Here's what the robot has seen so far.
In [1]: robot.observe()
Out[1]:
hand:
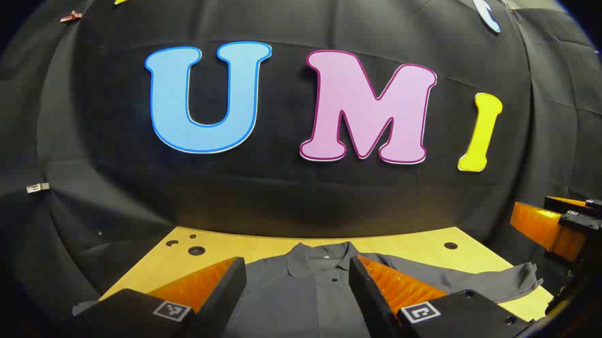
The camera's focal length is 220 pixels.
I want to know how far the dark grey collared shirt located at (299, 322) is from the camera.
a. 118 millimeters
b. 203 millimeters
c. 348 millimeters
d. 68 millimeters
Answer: c
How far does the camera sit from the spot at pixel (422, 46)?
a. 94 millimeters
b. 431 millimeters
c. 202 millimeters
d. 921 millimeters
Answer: b
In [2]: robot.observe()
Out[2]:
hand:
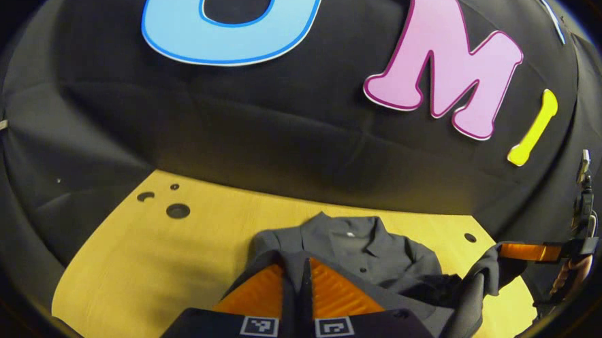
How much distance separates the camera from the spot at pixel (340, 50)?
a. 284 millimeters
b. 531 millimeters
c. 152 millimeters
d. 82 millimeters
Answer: a
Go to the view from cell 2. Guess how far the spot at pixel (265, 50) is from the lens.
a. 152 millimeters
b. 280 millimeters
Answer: b
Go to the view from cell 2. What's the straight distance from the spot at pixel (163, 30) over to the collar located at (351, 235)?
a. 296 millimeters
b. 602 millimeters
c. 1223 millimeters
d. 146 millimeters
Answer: b
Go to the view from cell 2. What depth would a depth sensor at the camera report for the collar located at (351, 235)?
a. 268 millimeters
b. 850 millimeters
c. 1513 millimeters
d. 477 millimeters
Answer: d
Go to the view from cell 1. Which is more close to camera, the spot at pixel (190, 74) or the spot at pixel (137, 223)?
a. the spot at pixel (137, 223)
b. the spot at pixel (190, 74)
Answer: b
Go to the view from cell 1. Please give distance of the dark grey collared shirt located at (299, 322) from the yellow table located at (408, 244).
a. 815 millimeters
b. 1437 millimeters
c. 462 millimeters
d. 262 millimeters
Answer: c
